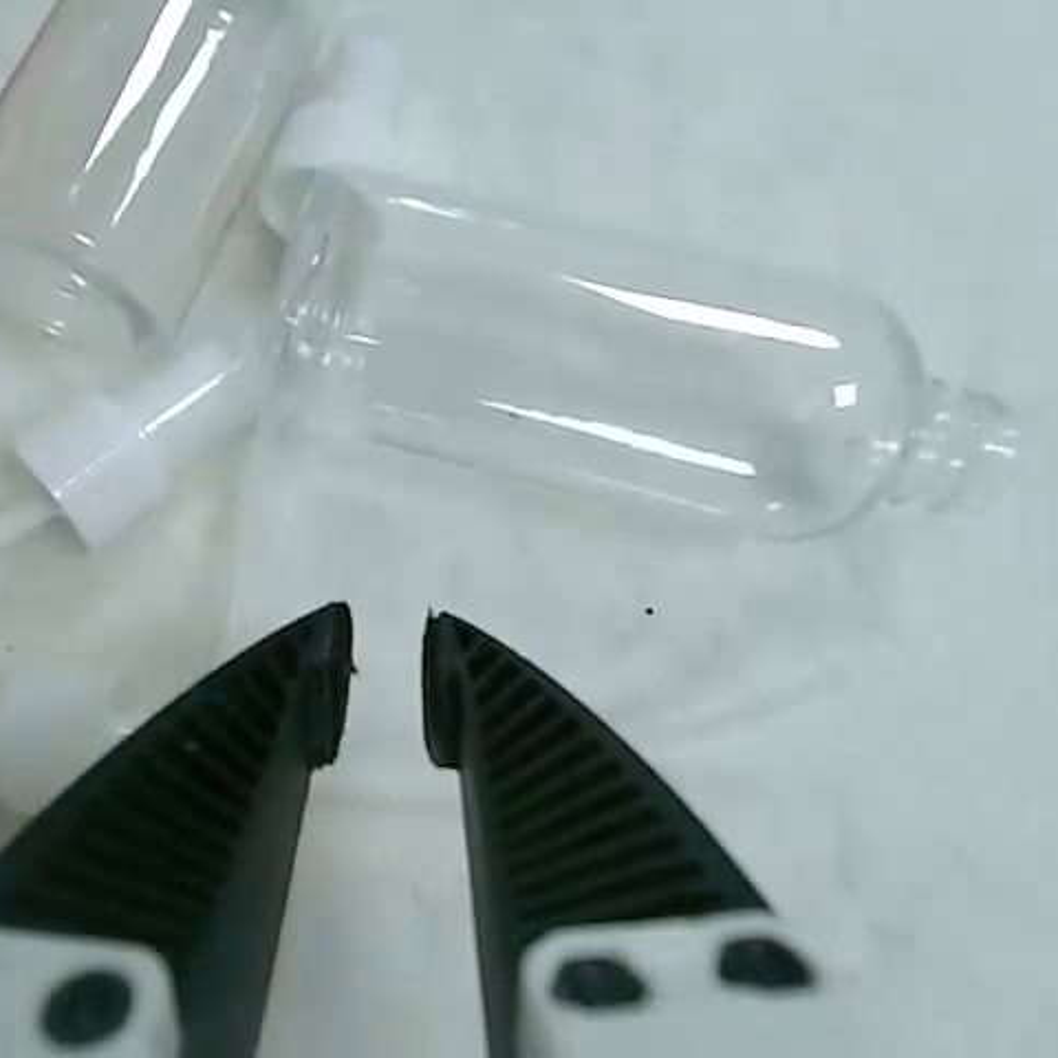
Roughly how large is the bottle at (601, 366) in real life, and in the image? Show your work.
Real size ≈ 14.2 cm
Edge pixels: (280, 290), (1000, 462)
Apparent size = √((1000 - 280)² + (462 - 290)²) = 740 px
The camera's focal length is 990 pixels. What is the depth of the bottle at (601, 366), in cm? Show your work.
Distance from the camera = focal length × real size / apparent size = 990 × 14.2 / 740 = 19.0 cm
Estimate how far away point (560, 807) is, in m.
0.099
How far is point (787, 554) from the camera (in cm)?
18.4
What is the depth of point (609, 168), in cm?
21.2
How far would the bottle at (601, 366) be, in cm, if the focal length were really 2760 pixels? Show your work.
Distance from the camera = focal length × real size / apparent size = 2760 × 14.2 / 740 = 53.0 cm
